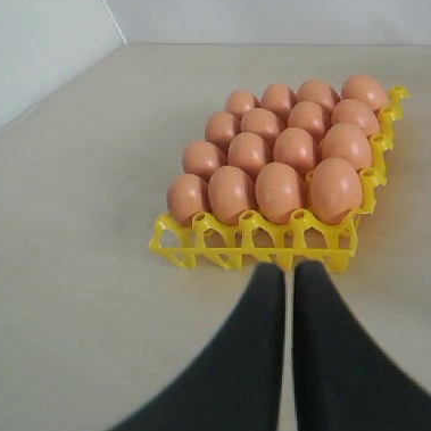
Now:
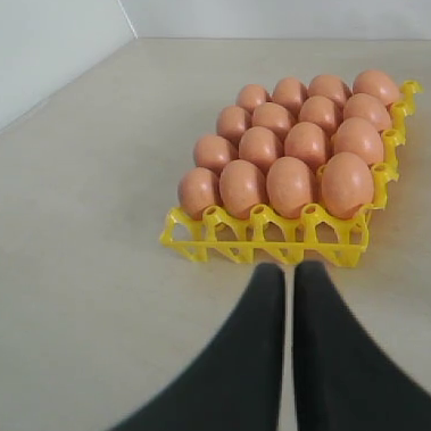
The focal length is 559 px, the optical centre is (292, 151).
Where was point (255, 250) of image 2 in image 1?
[244, 256]
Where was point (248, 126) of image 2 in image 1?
[237, 132]
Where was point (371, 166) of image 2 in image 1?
[359, 171]
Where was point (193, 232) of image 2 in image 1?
[182, 239]
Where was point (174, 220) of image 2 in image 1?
[163, 226]
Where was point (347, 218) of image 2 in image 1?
[335, 223]
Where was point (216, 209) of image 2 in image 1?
[205, 215]
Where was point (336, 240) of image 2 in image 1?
[324, 245]
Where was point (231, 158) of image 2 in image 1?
[220, 164]
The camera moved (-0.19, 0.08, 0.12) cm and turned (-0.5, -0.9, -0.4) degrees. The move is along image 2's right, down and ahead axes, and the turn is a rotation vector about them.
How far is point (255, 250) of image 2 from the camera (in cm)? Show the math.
Match in image 1: (244, 256)
Lens distortion: small
Corrected for the turn = (244, 256) rotated by (0.5, 0.9, 0.4) degrees = (252, 251)
Parallax in x = 252 − 255 = -3 px, too small to triangulate
Depth by eye ≈ 49.4 cm
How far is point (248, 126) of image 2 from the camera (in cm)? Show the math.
Match in image 1: (237, 132)
Lens distortion: small
Corrected for the turn = (237, 132) rotated by (0.5, 0.9, 0.4) degrees = (246, 127)
Parallax in x = 246 − 248 = -2 px, too small to triangulate
Depth by eye ≈ 57.4 cm
